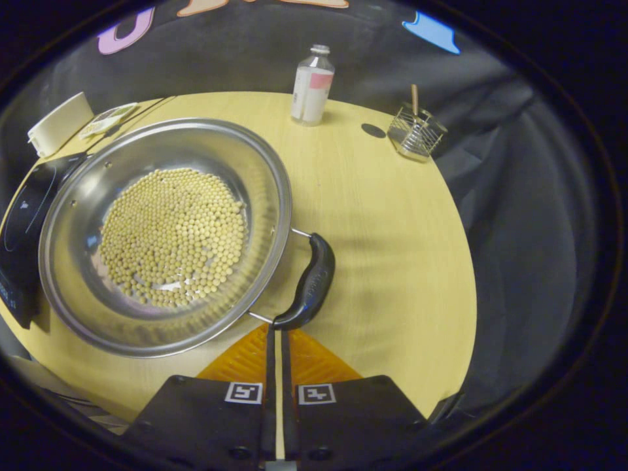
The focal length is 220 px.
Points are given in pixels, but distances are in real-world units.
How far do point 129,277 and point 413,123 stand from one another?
1.651 ft

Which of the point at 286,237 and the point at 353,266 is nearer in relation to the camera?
the point at 286,237

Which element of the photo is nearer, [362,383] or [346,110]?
[362,383]

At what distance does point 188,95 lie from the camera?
0.363m

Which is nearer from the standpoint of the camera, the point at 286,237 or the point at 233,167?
the point at 286,237

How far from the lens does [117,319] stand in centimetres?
11.5

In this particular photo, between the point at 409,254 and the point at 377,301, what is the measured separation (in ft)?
0.291

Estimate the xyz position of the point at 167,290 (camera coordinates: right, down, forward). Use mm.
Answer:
(-143, 62, 164)

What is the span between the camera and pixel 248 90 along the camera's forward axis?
39.8 centimetres

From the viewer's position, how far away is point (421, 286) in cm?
24.1

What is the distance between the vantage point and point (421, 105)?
43.3 centimetres

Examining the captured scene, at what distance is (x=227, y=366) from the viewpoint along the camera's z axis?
79 millimetres

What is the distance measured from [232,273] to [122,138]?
9.85 inches

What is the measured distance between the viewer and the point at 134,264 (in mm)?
163

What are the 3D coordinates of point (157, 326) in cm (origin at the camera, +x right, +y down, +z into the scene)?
(-13.3, 9.2, 13.0)

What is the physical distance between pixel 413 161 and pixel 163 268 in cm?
46.0

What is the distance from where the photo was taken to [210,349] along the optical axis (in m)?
0.154
